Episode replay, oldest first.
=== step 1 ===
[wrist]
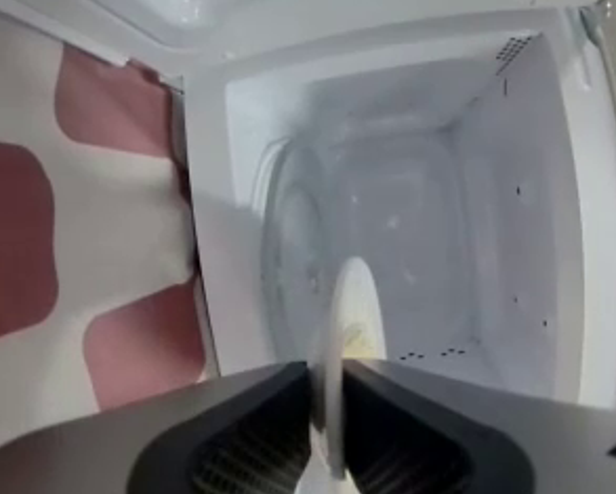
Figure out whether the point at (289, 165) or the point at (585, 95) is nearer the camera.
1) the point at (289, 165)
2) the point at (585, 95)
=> 2) the point at (585, 95)
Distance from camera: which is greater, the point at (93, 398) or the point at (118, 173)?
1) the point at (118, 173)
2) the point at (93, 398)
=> 1) the point at (118, 173)
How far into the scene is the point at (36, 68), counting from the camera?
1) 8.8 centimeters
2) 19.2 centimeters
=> 1) 8.8 centimeters
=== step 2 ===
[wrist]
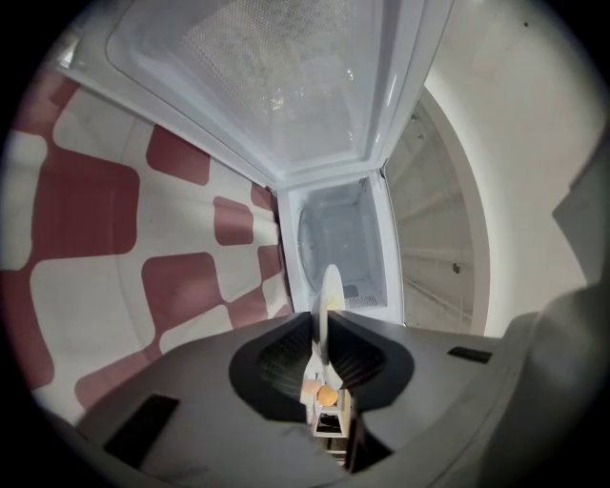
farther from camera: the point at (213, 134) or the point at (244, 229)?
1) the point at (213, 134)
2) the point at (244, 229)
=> 2) the point at (244, 229)
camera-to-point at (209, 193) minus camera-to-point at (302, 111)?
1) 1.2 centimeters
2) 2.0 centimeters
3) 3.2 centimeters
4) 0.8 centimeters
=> 3) 3.2 centimeters
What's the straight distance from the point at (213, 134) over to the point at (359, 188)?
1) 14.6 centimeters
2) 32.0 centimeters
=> 2) 32.0 centimeters
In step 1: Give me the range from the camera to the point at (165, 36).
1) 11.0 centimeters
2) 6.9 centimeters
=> 1) 11.0 centimeters
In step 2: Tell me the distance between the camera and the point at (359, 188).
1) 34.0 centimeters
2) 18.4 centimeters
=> 1) 34.0 centimeters
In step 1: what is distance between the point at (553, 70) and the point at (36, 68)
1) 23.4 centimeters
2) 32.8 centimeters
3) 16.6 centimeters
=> 1) 23.4 centimeters
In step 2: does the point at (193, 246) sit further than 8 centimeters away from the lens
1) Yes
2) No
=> 1) Yes
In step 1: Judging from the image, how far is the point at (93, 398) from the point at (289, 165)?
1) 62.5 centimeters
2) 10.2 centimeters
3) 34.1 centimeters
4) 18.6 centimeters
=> 4) 18.6 centimeters
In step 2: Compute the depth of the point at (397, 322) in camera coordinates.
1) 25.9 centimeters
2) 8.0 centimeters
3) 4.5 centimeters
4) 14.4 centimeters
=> 1) 25.9 centimeters
